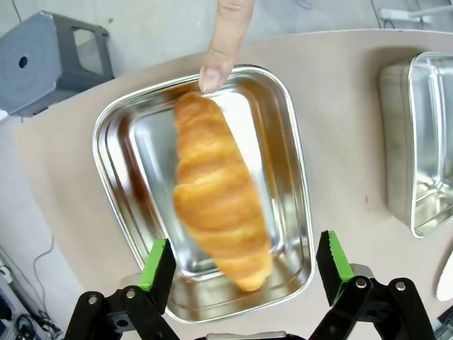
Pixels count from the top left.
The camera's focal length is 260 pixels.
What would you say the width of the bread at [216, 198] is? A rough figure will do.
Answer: approximately 0.05m
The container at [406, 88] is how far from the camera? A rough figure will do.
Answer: approximately 0.17m
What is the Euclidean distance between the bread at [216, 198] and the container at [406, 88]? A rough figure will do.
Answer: approximately 0.18m
